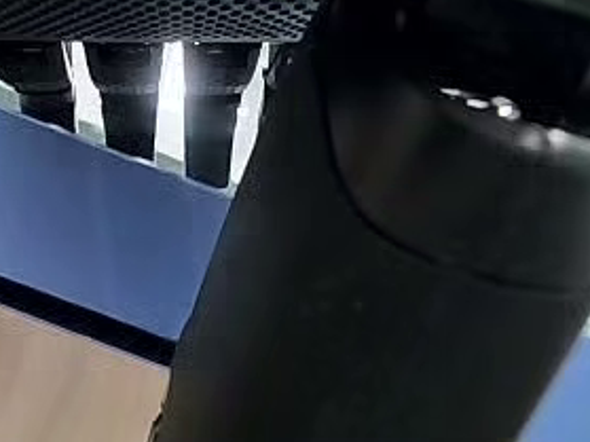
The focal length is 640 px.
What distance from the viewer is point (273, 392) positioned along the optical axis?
2.83 inches

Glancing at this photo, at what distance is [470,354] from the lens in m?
0.07

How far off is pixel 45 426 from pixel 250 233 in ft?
1.53

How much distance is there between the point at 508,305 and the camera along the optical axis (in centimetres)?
6.6

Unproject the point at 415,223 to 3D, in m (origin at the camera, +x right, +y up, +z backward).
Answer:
(0.011, 0.000, -0.062)

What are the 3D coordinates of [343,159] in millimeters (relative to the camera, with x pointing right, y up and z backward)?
(4, 6, -63)

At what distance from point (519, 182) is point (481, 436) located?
0.03 metres

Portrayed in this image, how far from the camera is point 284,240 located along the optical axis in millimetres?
68

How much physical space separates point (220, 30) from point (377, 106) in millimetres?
43

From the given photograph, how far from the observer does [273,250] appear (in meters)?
0.07

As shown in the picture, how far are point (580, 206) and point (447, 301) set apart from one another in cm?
1.4

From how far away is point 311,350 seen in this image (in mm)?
69

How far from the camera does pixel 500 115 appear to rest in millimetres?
59

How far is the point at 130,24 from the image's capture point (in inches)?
3.51

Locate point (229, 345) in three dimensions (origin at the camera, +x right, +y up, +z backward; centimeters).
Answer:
(-0.8, -1.4, -7.5)

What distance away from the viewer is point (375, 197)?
0.204ft

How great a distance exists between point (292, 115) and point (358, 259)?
0.02 m
